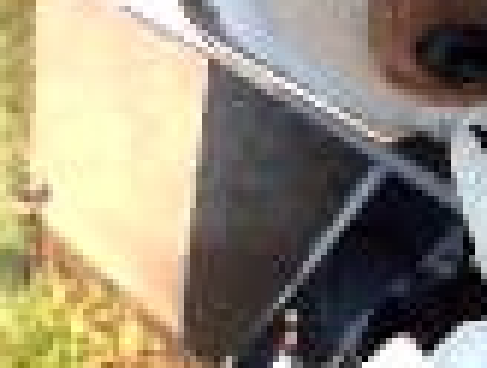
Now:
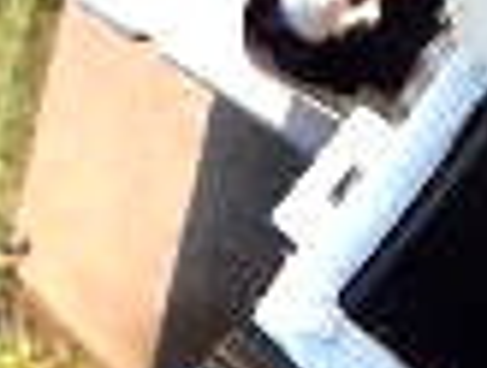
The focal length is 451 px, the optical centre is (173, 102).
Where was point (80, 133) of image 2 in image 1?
[77, 75]
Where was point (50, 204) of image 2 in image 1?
[61, 151]
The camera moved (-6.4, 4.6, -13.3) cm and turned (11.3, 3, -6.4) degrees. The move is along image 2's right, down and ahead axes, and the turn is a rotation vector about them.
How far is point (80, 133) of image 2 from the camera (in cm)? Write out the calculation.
Same point in image 1: (77, 75)
Lens distortion: small
Without the rotation = (77, 75) rotated by (-11.3, -3, 6.4) degrees = (50, 152)
Disparity in x = 50 - 80 = -30 px
Pixels from centre = 50 - 173 = -123 px
Depth = (focal length * move right - pixels from centre * move ahead) / disparity = (451 * (-6.4) - (-123) * (-13.3)) / (-30) = (-2886.4 - 1635.9) / (-30) = -4522.3 / (-30) = 150.7 cm
